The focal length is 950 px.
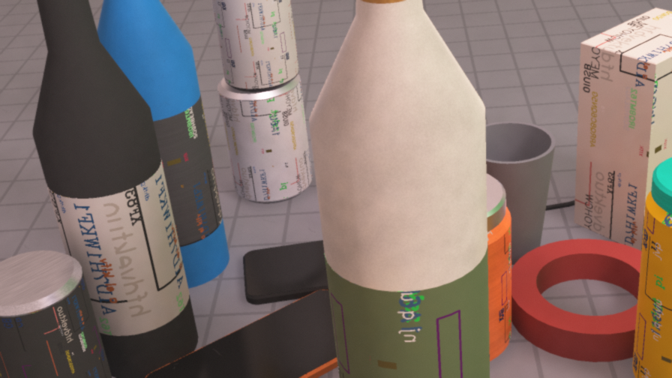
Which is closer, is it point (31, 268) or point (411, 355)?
point (411, 355)

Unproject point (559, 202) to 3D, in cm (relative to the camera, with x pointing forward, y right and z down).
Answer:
(82.8, 19.4, 1.1)

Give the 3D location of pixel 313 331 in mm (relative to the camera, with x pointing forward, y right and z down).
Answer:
(691, -17, 104)

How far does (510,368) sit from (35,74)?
2.602 feet

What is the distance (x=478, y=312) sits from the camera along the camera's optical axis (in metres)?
0.506

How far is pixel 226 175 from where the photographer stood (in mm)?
926

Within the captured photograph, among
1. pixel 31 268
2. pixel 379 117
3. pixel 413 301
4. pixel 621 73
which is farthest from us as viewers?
pixel 621 73

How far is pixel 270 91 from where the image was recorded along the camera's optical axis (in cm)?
81.9

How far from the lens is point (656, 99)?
0.687 meters

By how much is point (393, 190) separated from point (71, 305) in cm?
23.4

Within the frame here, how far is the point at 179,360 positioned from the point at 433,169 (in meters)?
0.309

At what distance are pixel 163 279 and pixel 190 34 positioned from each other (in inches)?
27.10

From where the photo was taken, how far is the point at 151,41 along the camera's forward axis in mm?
675

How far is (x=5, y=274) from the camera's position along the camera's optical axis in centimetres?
58.6

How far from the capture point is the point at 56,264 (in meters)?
0.591

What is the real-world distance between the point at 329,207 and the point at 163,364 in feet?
0.848

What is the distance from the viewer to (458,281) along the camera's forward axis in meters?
0.483

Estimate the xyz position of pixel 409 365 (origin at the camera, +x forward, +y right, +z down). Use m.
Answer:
(0.501, 0.039, 0.093)

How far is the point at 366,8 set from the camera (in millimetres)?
438

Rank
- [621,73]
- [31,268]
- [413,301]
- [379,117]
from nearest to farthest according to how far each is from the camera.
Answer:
[379,117], [413,301], [31,268], [621,73]

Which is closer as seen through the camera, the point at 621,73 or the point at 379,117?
the point at 379,117

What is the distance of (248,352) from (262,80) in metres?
0.246

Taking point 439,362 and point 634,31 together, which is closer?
point 439,362
